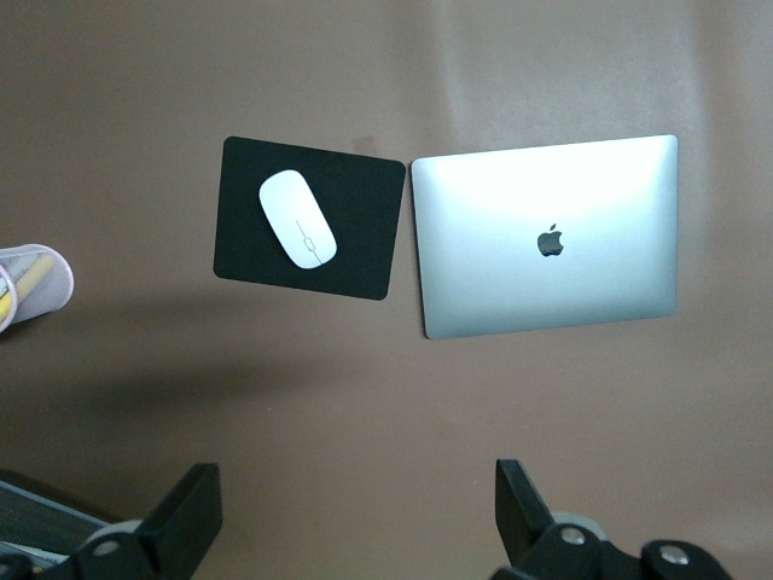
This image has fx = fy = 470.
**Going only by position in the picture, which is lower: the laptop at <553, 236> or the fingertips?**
The fingertips.

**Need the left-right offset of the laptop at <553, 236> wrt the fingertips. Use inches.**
7.8 in to the right.

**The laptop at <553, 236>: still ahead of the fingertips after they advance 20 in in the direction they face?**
No.

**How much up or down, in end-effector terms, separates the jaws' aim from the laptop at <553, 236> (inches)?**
3.8 in up.

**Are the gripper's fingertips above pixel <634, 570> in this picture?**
Yes.

